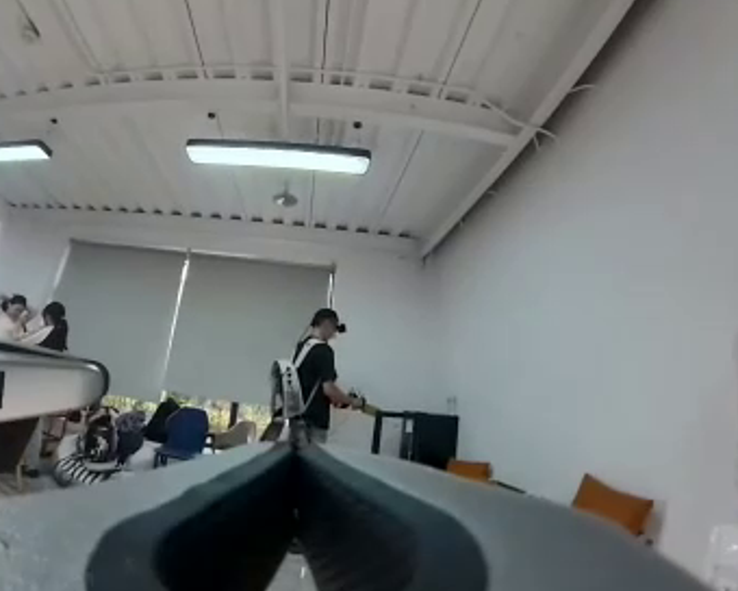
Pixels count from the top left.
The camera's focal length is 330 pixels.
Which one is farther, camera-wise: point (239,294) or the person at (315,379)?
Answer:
point (239,294)
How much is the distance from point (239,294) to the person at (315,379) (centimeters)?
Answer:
187.3 cm
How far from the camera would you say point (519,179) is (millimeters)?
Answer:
2391 mm
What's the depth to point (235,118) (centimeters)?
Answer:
212.3 cm
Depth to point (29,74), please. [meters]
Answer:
1.287 m
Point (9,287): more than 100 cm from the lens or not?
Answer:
yes
